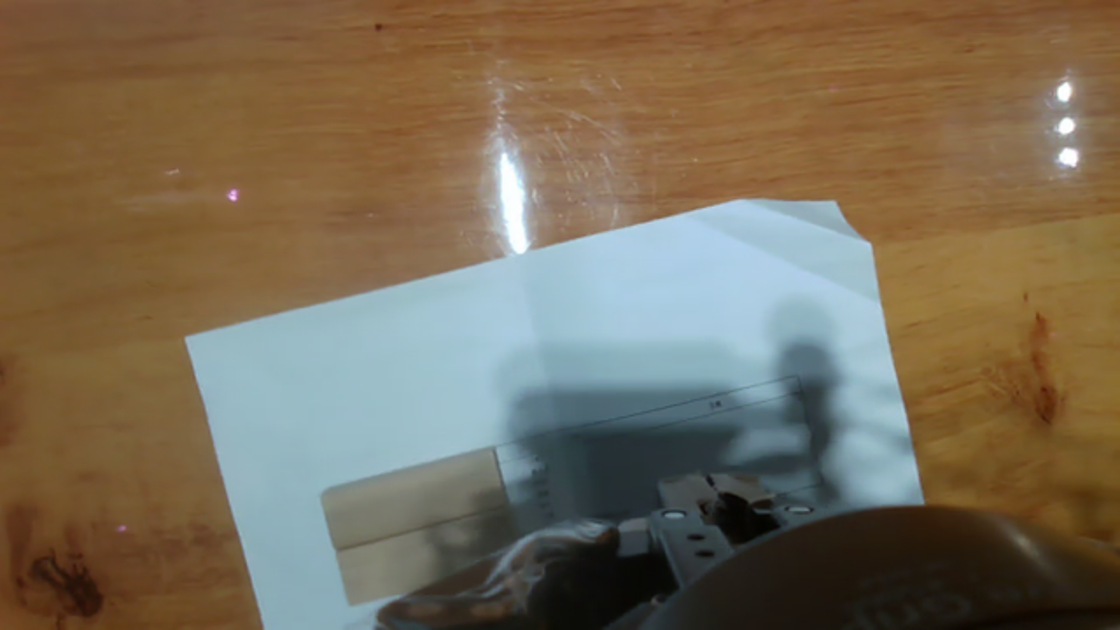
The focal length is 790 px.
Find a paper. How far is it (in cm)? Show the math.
Position in the image: (674, 338)
Opposite edges: (224, 482), (886, 339)
Size in pixels = sqrt((886 - 224)^2 + (482 - 339)^2) = 677 px
Actual size: about 30.1 cm
Distance from the camera = focal length * actual size / size in pixels = 790 * 30.1 / 677 = 35.1 cm
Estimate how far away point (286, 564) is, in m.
0.349
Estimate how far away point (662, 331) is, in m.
0.356
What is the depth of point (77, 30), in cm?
34.0
